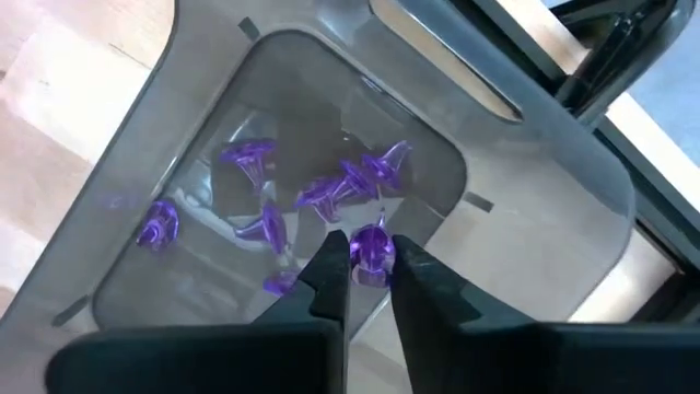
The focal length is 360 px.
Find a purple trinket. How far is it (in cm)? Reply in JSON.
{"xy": [161, 222], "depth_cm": 16.3}
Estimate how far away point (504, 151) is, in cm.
17.0
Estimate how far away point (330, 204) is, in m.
0.166
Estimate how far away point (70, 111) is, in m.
0.151
